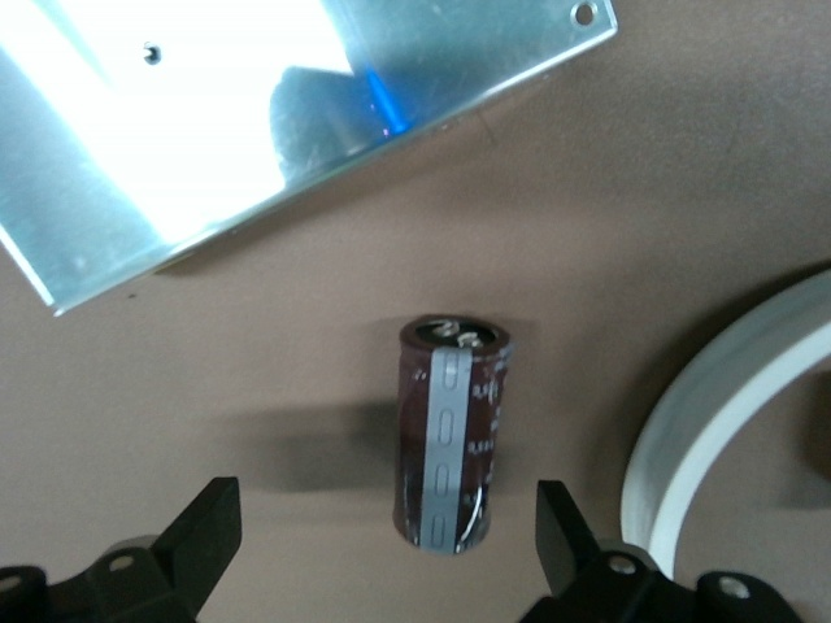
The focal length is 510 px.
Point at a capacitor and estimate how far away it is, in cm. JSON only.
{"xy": [455, 356], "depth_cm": 12.2}
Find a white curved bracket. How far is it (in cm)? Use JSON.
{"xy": [781, 340], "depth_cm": 12.4}
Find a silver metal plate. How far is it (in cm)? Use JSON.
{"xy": [162, 122], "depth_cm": 9.8}
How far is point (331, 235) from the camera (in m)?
0.142
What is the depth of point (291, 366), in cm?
15.5
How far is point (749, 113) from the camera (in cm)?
12.6
